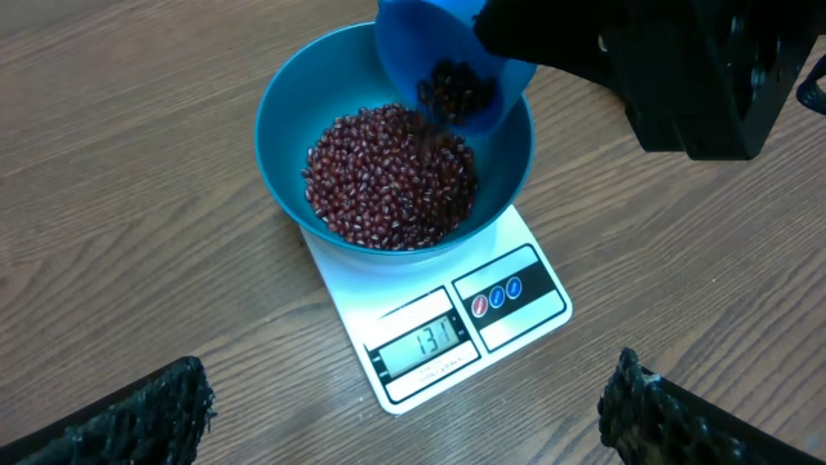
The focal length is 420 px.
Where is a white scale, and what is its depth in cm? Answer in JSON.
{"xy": [440, 311], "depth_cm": 29.0}
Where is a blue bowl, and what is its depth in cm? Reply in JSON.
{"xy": [331, 82], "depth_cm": 29.6}
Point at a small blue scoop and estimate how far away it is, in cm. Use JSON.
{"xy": [426, 36], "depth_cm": 22.5}
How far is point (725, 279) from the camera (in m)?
0.33
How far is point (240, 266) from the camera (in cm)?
31.7
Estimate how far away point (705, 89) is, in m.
0.09
